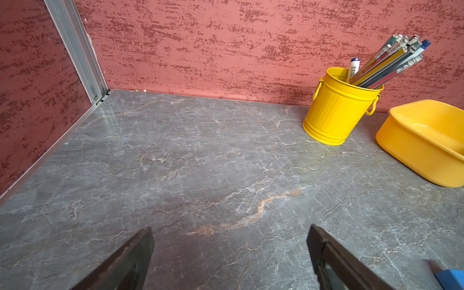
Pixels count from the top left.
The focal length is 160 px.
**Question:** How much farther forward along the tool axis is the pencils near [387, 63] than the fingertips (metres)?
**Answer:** 0.187

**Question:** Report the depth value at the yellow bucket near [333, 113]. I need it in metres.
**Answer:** 0.301

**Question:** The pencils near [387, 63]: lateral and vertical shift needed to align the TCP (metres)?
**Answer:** right: 0.218; up: 0.080

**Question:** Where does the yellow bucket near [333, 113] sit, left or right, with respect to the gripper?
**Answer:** right

